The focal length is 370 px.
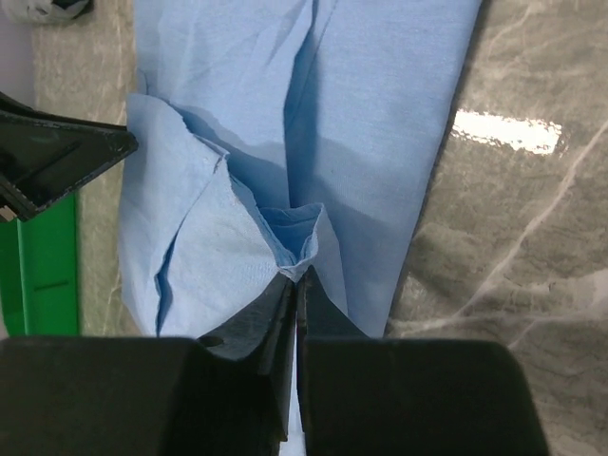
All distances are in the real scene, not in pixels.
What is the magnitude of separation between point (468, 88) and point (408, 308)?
0.295 feet

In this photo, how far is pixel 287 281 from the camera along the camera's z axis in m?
0.121

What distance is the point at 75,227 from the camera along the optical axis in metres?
0.496

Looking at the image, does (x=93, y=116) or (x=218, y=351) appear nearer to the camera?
(x=218, y=351)

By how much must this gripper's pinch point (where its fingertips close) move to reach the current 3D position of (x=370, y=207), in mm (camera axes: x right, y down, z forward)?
(31, -26, 11)

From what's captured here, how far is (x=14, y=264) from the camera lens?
0.652 metres

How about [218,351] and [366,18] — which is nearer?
[218,351]

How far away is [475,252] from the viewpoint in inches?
5.43

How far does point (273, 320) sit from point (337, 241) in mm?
79

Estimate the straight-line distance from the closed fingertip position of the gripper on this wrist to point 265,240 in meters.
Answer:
0.023

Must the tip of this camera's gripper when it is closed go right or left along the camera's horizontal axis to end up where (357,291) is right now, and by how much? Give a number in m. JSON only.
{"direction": "right", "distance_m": 0.026}

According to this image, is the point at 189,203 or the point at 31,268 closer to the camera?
the point at 189,203

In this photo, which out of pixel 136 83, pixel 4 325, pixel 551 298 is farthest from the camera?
pixel 4 325

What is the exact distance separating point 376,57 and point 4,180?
24.4 centimetres

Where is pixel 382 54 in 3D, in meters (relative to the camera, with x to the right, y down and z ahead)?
(0.028, -0.068, 0.147)

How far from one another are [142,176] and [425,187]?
222 mm

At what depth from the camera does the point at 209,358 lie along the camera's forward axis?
0.038 m

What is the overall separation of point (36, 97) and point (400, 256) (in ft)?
2.170

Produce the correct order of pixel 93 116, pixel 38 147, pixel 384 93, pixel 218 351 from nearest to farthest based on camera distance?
pixel 218 351, pixel 384 93, pixel 38 147, pixel 93 116

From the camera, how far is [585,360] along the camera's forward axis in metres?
0.118

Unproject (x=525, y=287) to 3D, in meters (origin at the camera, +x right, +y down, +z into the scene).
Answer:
(0.074, 0.021, 0.127)

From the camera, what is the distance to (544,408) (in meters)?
0.127

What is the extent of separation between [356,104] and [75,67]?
424 mm

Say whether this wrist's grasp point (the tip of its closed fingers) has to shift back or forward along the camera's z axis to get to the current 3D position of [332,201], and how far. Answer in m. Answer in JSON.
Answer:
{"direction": "forward", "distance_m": 0.023}

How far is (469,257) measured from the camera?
139 millimetres

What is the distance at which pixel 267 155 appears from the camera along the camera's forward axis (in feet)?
0.597

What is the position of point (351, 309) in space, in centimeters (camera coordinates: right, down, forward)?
(1.8, 3.8, 17.3)
